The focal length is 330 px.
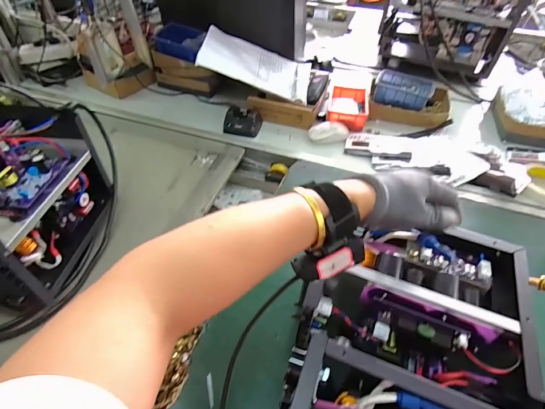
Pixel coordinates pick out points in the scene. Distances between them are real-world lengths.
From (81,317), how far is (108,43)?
77.9cm

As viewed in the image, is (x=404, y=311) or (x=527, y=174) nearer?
(x=404, y=311)

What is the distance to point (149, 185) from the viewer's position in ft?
2.110

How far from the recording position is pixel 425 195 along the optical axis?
313 millimetres

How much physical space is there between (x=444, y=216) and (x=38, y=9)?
122.4 cm

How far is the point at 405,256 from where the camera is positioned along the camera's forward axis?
42.0cm

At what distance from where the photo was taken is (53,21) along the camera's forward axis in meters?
1.030

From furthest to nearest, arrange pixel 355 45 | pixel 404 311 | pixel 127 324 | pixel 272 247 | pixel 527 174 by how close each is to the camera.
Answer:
1. pixel 355 45
2. pixel 527 174
3. pixel 404 311
4. pixel 272 247
5. pixel 127 324

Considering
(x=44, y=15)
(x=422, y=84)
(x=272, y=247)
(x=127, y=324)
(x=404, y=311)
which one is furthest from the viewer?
(x=44, y=15)

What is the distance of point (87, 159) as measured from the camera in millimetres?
540

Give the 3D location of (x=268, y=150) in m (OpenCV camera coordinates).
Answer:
(-0.009, -0.125, 0.765)

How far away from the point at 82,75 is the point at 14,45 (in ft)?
0.595

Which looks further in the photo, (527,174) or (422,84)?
(422,84)

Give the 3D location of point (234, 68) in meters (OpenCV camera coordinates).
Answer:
(-0.093, -0.334, 0.811)

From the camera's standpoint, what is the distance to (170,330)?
8.04 inches

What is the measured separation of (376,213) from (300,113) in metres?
0.554

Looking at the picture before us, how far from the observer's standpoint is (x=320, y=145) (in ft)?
2.595

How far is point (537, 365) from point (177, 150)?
0.717 meters

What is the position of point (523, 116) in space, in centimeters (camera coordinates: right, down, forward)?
(58.9, -20.7, 77.3)

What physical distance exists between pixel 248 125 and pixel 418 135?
0.412 meters

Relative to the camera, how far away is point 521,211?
2.146 feet

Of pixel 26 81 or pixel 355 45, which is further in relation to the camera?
pixel 355 45

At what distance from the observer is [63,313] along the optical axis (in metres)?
0.190
